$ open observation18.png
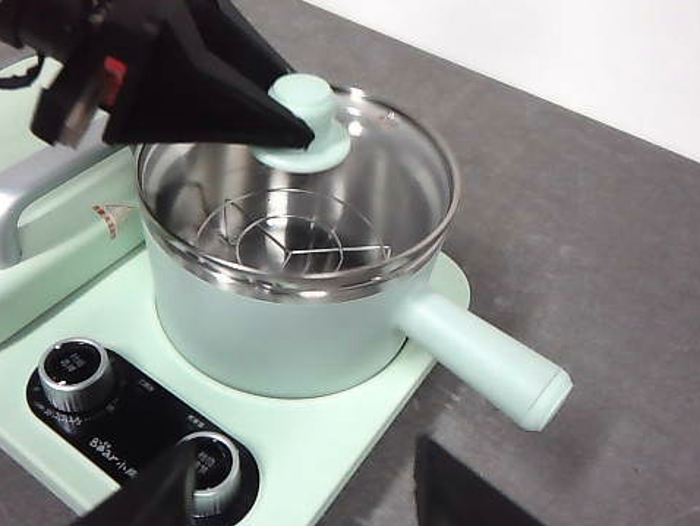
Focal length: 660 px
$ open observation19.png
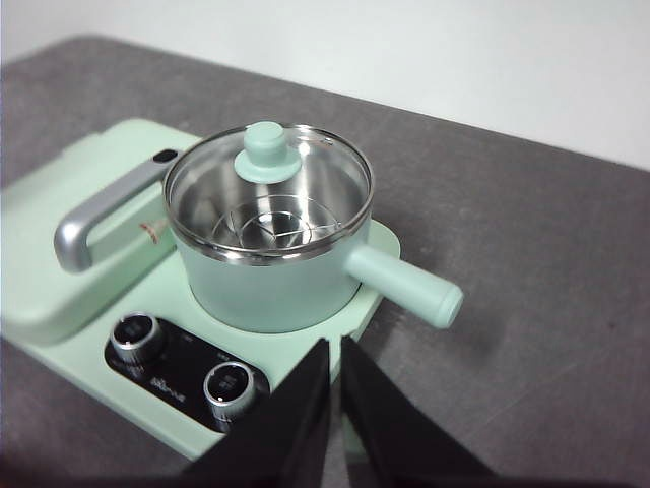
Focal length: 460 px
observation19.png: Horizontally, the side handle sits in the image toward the left.
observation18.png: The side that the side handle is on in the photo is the right.
